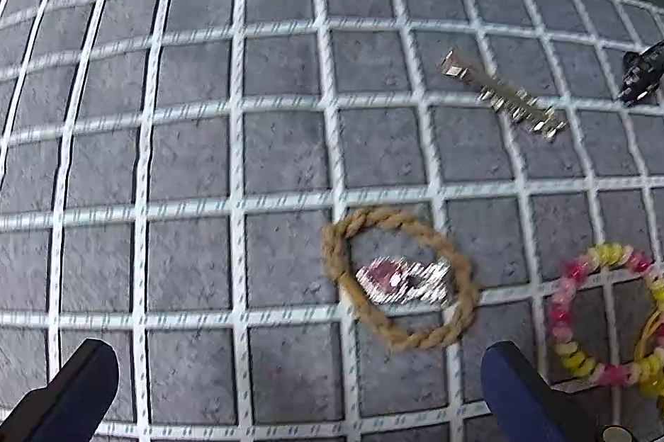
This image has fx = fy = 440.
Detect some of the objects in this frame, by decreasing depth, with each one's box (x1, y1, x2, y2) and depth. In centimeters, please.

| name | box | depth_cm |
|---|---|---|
| silver hair clip | [440, 50, 568, 140] | 17.7 |
| pink silver hair clip | [356, 257, 451, 305] | 15.8 |
| brown braided hair tie | [322, 206, 478, 350] | 15.6 |

